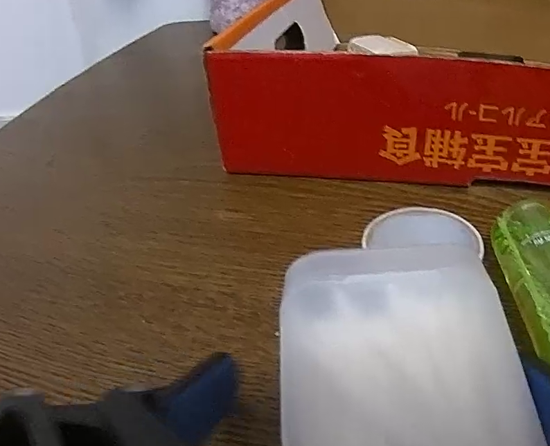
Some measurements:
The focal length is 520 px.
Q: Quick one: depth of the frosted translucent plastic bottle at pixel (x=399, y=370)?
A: 11.6 cm
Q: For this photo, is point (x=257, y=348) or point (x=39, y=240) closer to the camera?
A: point (x=257, y=348)
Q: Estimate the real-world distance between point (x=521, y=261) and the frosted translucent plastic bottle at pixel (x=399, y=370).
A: 8.0 cm
